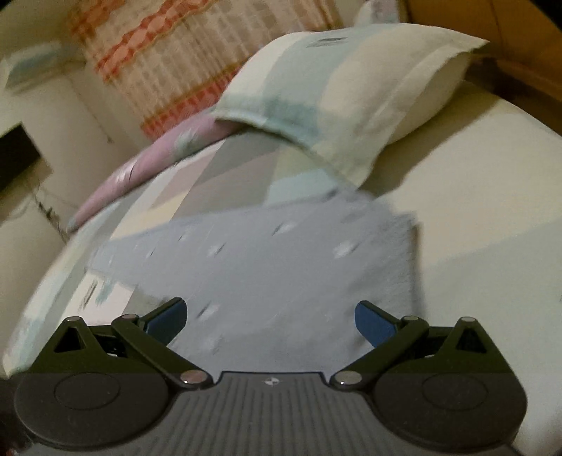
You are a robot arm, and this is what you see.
> Judging from the image, how far is the grey cloth at (281, 266) from the curtain at (175, 52), in meters? Round it.
That's roughly 2.6 m.
> am i right that the surface at (449, 58) is further from camera than the curtain at (175, 52)
no
> depth from camera for the grey cloth at (281, 266)
[meters] Round it.
I'd say 0.3 m.
> Work out which of the surface at (446, 86) and the surface at (201, 104) is closer to the camera.
Looks like the surface at (446, 86).
> From this vantage point, how far off is the surface at (181, 88), in meters? Round it.
Roughly 2.1 m from the viewpoint.
> How far is the surface at (142, 39) from where the picture was taken, in meters? Round it.
Close to 1.7 m.
> Find the distance between the surface at (115, 101) and the camera. [meters] Round it.
The depth is 2.2 m.
